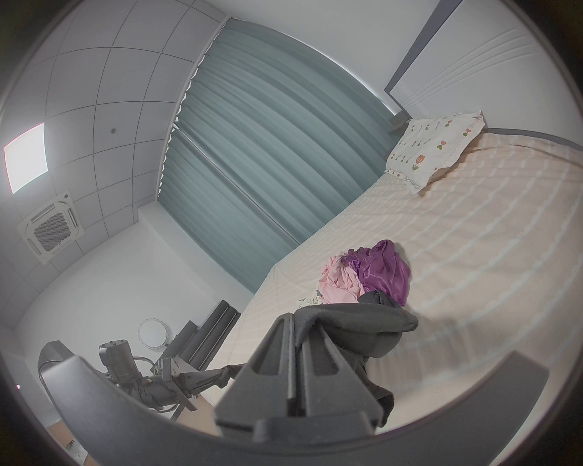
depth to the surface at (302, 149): 4.8 ft.
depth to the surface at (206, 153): 5.9 ft.
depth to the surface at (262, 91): 4.2 ft.
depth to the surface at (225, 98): 4.5 ft.
